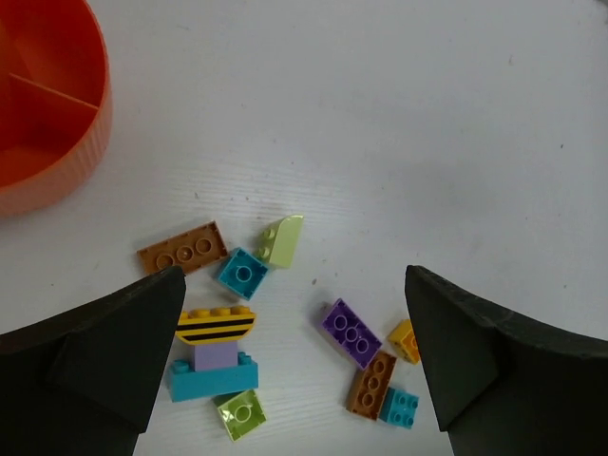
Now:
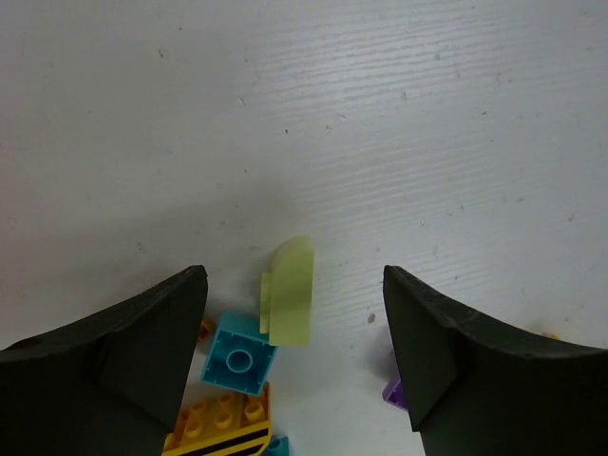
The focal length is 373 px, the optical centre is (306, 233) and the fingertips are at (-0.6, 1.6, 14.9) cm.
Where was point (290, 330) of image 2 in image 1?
[282, 256]
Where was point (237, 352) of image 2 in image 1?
[244, 268]
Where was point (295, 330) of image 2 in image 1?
[286, 257]
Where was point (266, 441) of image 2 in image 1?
[250, 328]
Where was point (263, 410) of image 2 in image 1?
[249, 310]
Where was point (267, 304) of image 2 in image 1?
[272, 240]
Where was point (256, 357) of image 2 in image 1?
[253, 274]
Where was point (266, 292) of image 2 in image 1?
[273, 233]
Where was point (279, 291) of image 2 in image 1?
[281, 235]
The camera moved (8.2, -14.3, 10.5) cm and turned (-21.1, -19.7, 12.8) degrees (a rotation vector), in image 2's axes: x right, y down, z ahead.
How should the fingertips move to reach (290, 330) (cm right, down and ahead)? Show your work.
In image 1: (282, 256)
Lens distortion: small
With the camera's turn undone = (282, 256) rotated by (21.1, 19.7, -12.8) degrees = (405, 102)
Shift in y = 102 − 330 = -228 px
Pixels from centre = 102 − 233 = -131 px
Depth = (focal length × move down − pixels from centre × move ahead) ÷ shift = (373 × (-14.3) − (-131) × 10.5) ÷ (-228) = (-5333.9 − (-1375.5)) ÷ (-228) = -3958.4 ÷ (-228) = 17.4 cm
Right of the camera = (x − centre x) × depth ÷ focal length = (290 − 306) × 17.4 ÷ 373 = -0.7 cm
Down from the camera = (y − centre y) × depth ÷ focal length = (330 − 233) × 17.4 ÷ 373 = 4.5 cm
Offset = (right, down, depth) − fingertips = (-0.7, 4.5, 17.4) − (-0.6, 1.6, 14.9) = (-0.1, 2.9, 2.5) cm
Between the fingers? no
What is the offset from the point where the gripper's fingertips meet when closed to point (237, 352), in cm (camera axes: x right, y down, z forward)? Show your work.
In image 1: (244, 268)
Lens distortion: small
With the camera's turn undone = (244, 268) rotated by (21.1, 19.7, -12.8) degrees = (368, 126)
Shift in y = 126 − 352 = -226 px
Pixels from centre = 126 − 233 = -107 px
Depth = (focal length × move down − pixels from centre × move ahead) ÷ shift = (373 × (-14.3) − (-107) × 10.5) ÷ (-226) = (-5333.9 − (-1123.5)) ÷ (-226) = -4210.4 ÷ (-226) = 18.6 cm
Right of the camera = (x − centre x) × depth ÷ focal length = (237 − 306) × 18.6 ÷ 373 = -3.4 cm
Down from the camera = (y − centre y) × depth ÷ focal length = (352 − 233) × 18.6 ÷ 373 = 5.9 cm
Offset = (right, down, depth) − fingertips = (-3.4, 5.9, 18.6) − (-0.6, 1.6, 14.9) = (-2.8, 4.3, 3.7) cm
Between the fingers? no
